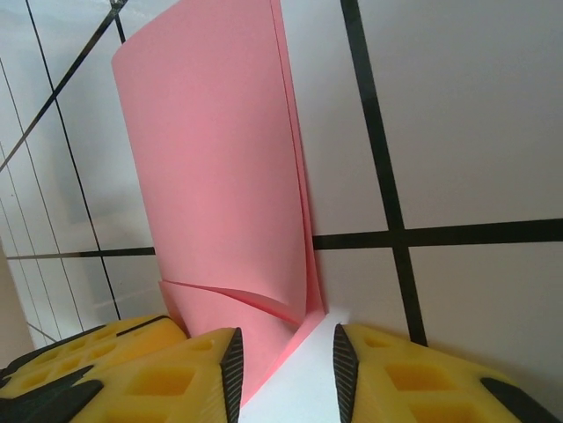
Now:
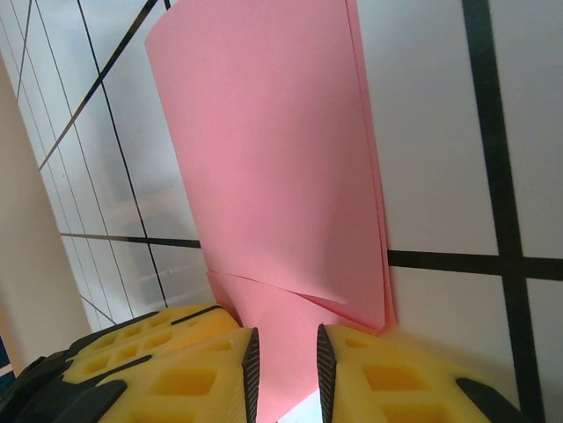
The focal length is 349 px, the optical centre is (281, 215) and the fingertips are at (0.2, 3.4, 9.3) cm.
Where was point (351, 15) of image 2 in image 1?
[281, 49]
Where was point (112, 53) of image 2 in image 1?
[65, 73]
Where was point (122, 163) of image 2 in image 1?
[76, 180]
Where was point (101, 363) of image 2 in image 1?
[40, 377]
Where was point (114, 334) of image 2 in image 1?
[57, 349]
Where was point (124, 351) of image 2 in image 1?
[66, 363]
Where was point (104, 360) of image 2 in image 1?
[43, 374]
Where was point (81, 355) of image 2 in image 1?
[20, 372]
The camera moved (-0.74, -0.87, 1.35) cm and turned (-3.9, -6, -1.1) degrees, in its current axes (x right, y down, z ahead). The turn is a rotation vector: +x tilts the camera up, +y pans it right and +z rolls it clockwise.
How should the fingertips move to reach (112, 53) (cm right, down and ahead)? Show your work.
In image 1: (65, 73)
Lens distortion: small
With the camera's turn undone = (65, 73) rotated by (3.9, 6, 1.1) degrees = (110, 50)
Parallax in y = 50 - 53 = -3 px, too small to triangulate
Estimated depth ≈ 18.0 cm
Right of the camera ≈ -8.8 cm
Down from the camera ≈ -8.5 cm
From the fingertips = (right, down, depth) - fingertips = (-8.8, -8.5, 18.0) - (0.2, 3.4, 9.3) = (-9.0, -11.9, 8.7) cm
Would closing now pinch that exact spot? no
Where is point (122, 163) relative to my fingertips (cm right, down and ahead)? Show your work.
In image 1: (76, 180)
Lens distortion: small
With the camera's turn undone = (76, 180) rotated by (3.9, 6, 1.1) degrees = (122, 155)
Parallax in y = 155 - 163 = -8 px, too small to triangulate
Estimated depth ≈ 21.3 cm
Right of the camera = (x - centre x) × depth / focal length = (122 - 281) × 21.3 / 349 = -9.7 cm
Down from the camera = (y - centre y) × depth / focal length = (163 - 215) × 21.3 / 349 = -3.2 cm
From the fingertips = (right, down, depth) - fingertips = (-9.7, -3.2, 21.3) - (0.2, 3.4, 9.3) = (-9.9, -6.6, 12.0) cm
Would closing now pinch that exact spot? no
